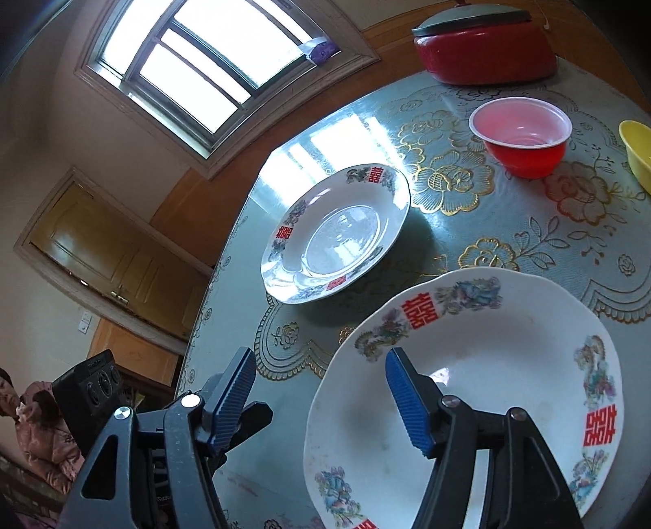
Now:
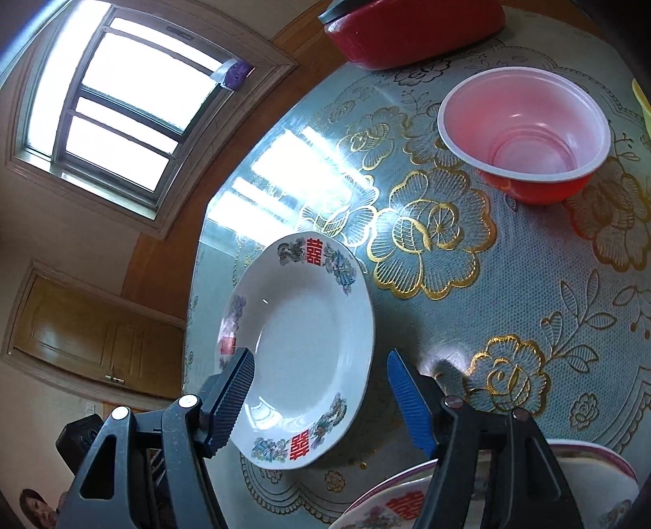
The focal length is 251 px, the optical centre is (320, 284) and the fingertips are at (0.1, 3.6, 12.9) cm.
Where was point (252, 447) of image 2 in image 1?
[290, 293]
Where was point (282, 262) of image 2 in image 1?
[348, 181]
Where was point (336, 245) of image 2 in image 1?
[393, 170]
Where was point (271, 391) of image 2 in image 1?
[314, 259]
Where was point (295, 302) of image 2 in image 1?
[349, 209]
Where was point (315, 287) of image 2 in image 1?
[367, 198]
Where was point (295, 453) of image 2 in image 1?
[331, 286]
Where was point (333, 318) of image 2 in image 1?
[377, 217]
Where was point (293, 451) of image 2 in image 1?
[330, 285]
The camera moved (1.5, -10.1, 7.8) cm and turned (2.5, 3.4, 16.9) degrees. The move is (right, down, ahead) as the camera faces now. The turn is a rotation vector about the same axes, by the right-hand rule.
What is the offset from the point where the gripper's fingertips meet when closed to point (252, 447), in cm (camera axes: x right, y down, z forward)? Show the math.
Match in image 1: (290, 293)
Lens distortion: too large to triangulate
Depth by eye ~ 17.9 cm
Right of the camera ~ -6.0 cm
Down from the camera ~ 14.2 cm
Offset = (right, down, depth) - fingertips = (-6.0, 14.2, 17.9) - (0.1, 3.6, 12.9) = (-6.1, 10.6, 5.0) cm
Would the fingertips close on that exact spot? no
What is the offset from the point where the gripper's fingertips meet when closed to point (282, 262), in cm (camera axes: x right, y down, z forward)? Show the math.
Match in image 1: (348, 181)
Lens distortion: too large to triangulate
Depth by eye ~ 22.9 cm
Right of the camera ~ -3.6 cm
Down from the camera ~ -2.1 cm
Offset = (right, down, depth) - fingertips = (-3.6, -2.1, 22.9) - (0.1, 3.6, 12.9) = (-3.7, -5.7, 10.0) cm
Would the fingertips close on that exact spot? no
